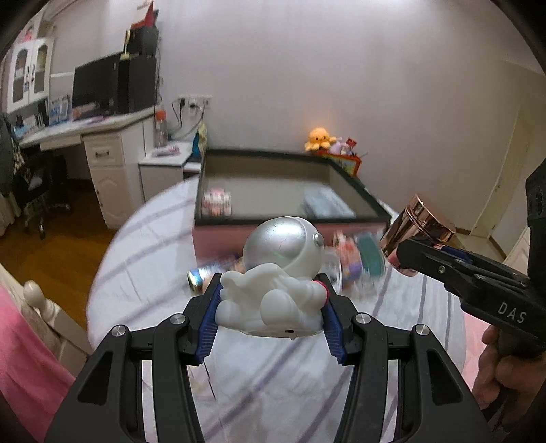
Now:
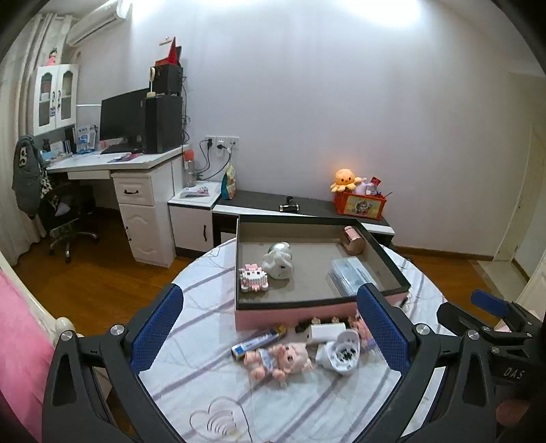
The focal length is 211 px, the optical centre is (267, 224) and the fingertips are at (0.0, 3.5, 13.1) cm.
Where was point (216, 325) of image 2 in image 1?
[173, 254]
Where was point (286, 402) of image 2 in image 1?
[255, 344]
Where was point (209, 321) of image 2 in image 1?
[166, 251]
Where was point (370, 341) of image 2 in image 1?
[353, 267]
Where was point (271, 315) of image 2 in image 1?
[234, 234]
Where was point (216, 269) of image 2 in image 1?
[178, 199]
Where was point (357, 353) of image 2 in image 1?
[338, 282]
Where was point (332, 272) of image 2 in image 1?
[305, 202]
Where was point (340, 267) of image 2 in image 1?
[314, 197]
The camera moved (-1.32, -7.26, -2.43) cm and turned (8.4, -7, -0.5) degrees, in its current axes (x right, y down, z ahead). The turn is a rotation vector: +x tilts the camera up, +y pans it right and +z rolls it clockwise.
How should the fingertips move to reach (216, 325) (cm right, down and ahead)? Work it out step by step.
Match in image 1: (173, 254)
Lens distortion: too large to triangulate
Depth ≈ 26.5 cm
Right of the camera ≈ -7.2 cm
Down from the camera ≈ 14.2 cm
Offset = (right, down, depth) - fingertips = (-7.2, 14.2, 26.5) - (0.0, 3.5, 13.1) = (-7.2, 10.7, 13.4) cm
Between the fingers? no
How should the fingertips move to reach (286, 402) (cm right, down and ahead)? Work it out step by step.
Match in image 1: (255, 344)
Lens distortion: too large to triangulate
Depth ≈ 17.5 cm
Right of the camera ≈ 2.1 cm
Down from the camera ≈ 20.3 cm
Offset = (right, down, depth) - fingertips = (2.1, 20.3, 17.5) - (0.0, 3.5, 13.1) = (2.1, 16.8, 4.4) cm
Between the fingers? no
